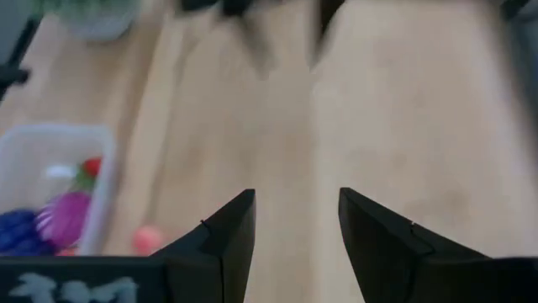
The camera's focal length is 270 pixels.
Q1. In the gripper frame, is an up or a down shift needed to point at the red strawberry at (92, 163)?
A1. down

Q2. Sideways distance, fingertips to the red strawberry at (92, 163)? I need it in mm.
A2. 209 left

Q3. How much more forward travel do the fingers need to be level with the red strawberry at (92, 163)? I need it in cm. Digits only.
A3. 18.1

